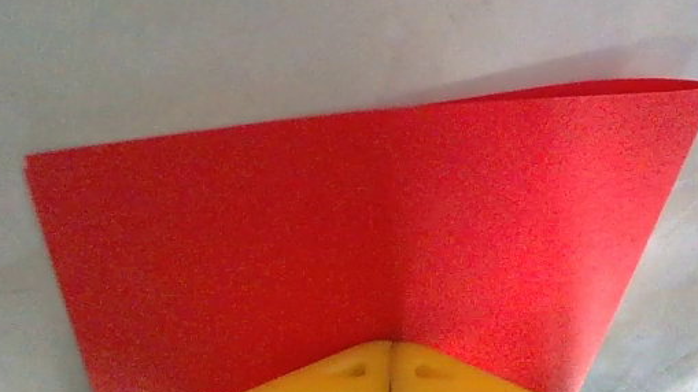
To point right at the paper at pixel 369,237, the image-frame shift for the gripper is up.
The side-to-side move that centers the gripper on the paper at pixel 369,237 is 0.3 cm left.
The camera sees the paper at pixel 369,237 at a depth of 7.6 cm.
